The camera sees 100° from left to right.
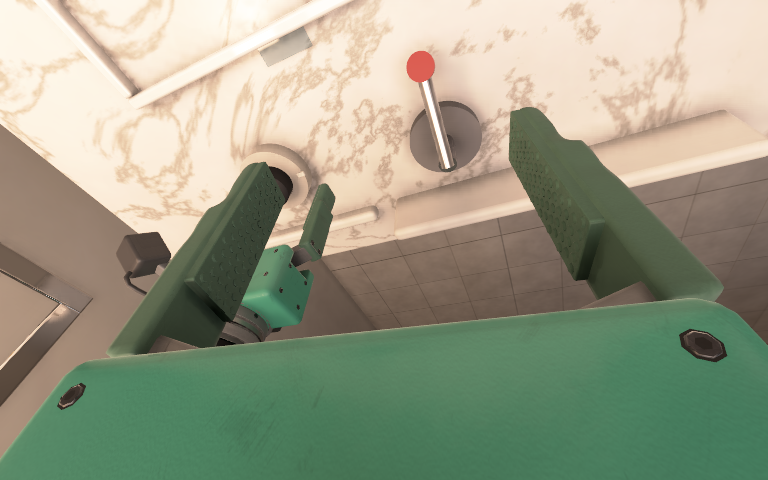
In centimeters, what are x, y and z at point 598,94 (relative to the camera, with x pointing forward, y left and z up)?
(44.9, -30.1, 20.4)

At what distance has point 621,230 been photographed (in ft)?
0.23

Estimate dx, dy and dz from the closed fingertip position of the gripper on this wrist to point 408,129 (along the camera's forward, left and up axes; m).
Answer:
(0.366, -0.038, 0.140)

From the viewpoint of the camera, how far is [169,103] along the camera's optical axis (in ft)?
1.67

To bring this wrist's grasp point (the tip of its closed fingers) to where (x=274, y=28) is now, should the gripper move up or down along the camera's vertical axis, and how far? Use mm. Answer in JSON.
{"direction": "up", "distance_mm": 233}

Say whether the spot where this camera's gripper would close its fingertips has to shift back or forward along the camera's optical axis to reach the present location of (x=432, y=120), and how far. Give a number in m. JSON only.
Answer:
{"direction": "forward", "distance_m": 0.275}

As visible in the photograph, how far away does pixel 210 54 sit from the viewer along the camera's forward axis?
1.484 ft

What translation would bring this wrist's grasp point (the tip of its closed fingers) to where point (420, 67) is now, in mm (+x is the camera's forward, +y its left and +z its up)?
(247, -44, 174)

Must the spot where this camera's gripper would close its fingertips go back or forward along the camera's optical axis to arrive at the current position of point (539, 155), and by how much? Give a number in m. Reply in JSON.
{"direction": "back", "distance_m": 0.041}

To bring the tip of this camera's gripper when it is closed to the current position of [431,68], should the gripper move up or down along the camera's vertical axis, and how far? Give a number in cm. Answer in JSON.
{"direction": "up", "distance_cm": 17.2}

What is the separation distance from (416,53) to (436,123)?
0.276ft

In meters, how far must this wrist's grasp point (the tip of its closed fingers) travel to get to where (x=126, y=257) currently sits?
0.20

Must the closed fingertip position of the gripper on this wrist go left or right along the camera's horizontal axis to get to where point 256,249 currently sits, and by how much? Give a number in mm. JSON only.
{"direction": "left", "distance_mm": 51}

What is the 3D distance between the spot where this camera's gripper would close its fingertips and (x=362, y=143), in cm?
41.0

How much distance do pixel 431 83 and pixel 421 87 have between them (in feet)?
0.04

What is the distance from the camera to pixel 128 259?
220 millimetres

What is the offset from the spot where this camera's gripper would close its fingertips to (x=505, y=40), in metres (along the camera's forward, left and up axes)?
(0.271, -0.156, 0.222)

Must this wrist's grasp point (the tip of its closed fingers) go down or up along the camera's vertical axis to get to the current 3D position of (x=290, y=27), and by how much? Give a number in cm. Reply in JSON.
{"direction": "up", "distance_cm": 23.2}

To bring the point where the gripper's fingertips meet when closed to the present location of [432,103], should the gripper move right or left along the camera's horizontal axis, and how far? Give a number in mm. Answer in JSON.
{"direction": "right", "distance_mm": 61}

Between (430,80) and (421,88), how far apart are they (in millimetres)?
14
